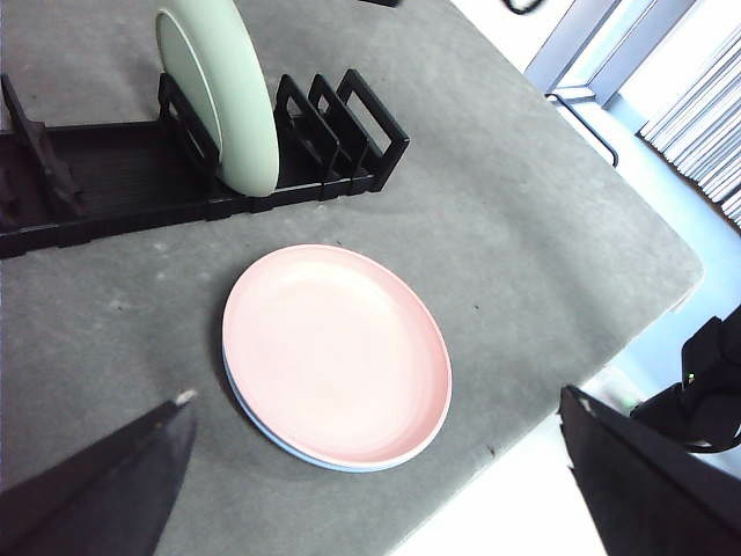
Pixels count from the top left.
1. What distance along the pointing axis separates the jaws from the pink plate @ (337,349)? Measure in meters. Leave out the unit.
0.303
2. How should I move, left or right, to get my gripper in line with the pink plate @ (337,349)?
left
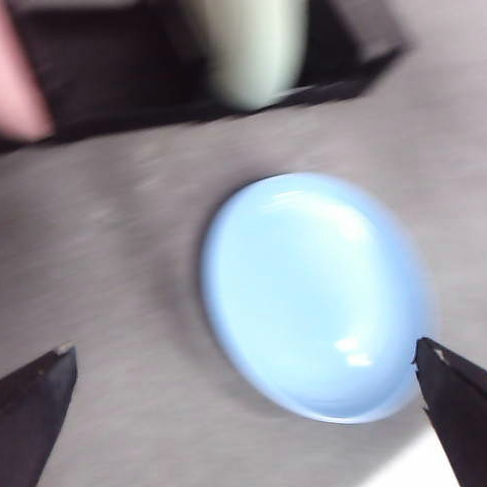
3. What distance along the pointing axis separates the jaws from the blue plate @ (316,289)? Measure in meters. Leave out the unit.
0.246
4. How should I move, left or right, to get my gripper in line with the blue plate @ (316,289)?
right
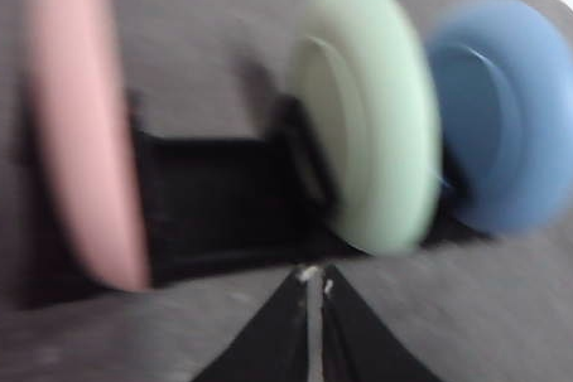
5. What distance along the pointing axis separates the jaws from the pink plate @ (85,104)? Measure in meters. Leave out the unit.
0.116
6. How should I move, left or right, to get my gripper in line with the pink plate @ (85,104)?
left
